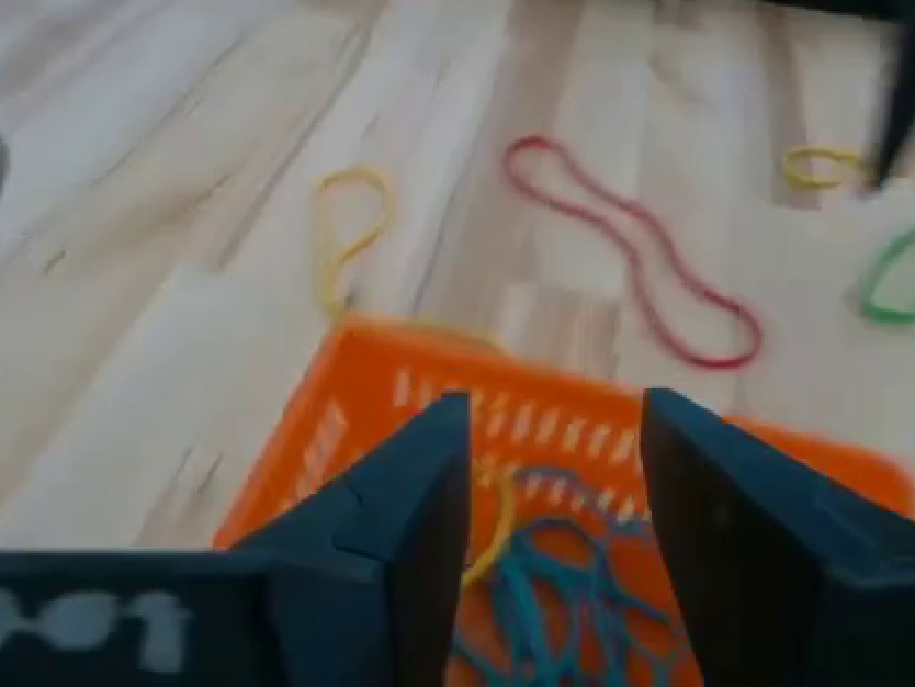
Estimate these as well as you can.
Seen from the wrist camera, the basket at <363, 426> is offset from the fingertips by 5.0 centimeters to the left.
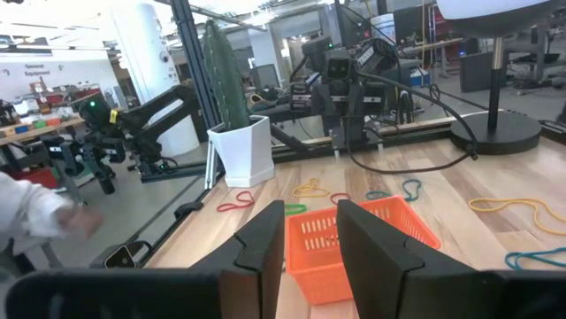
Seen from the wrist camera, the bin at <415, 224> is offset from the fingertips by 13.7 centimeters to the right.
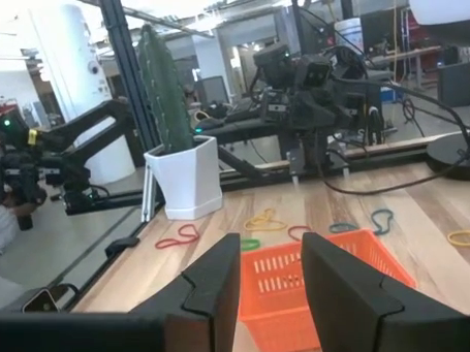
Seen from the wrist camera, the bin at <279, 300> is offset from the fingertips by 3.3 centimeters to the right.
